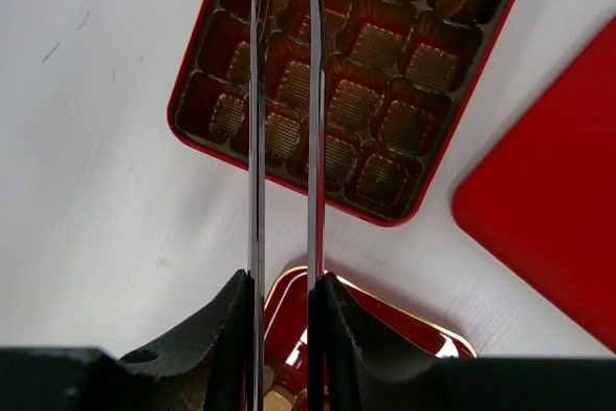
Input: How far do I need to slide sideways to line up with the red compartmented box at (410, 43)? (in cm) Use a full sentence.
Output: Measured sideways from the fingers, the position of the red compartmented box at (410, 43) is 8.3 cm to the right.
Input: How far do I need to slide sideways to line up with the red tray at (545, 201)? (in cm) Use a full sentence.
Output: Measured sideways from the fingers, the position of the red tray at (545, 201) is 18.2 cm to the right.
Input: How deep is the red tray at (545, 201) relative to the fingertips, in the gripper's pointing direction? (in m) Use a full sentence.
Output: In the gripper's forward direction, the gap from the tips to the red tray at (545, 201) measures 0.122 m.
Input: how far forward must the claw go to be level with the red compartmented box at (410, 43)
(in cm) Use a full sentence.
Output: In the gripper's forward direction, the gap from the tips to the red compartmented box at (410, 43) measures 20.3 cm.
